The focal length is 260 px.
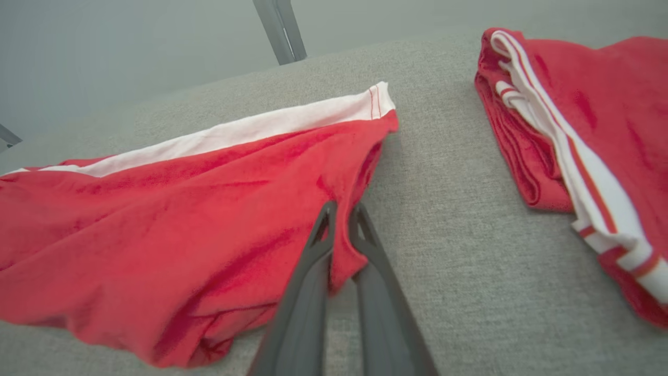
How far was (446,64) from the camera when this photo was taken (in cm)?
21.6

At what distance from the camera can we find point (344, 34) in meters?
0.55

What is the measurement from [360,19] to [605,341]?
59.8 cm

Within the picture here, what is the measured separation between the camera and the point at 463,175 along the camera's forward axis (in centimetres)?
14.5

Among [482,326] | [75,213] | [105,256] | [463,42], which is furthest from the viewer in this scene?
[463,42]

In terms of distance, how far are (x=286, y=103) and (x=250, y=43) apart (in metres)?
0.43

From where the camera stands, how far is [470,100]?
0.18m

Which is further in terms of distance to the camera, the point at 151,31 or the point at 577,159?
the point at 151,31

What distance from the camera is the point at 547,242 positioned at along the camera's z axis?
4.53 inches

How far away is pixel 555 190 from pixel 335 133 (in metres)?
0.11

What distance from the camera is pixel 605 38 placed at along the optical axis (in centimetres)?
19.9

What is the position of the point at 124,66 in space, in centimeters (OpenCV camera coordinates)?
(-50.2, -28.9, 60.0)

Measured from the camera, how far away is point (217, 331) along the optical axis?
112 millimetres

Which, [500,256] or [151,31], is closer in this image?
[500,256]

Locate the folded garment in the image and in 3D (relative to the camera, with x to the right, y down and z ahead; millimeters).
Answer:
(569, 135), at (118, -25, 125)

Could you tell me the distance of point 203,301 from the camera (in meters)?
0.11

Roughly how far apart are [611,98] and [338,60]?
0.705 ft

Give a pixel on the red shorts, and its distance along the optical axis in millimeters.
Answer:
(182, 220), 141 millimeters

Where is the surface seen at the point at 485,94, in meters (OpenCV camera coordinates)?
(0.104, -0.063, 0.175)
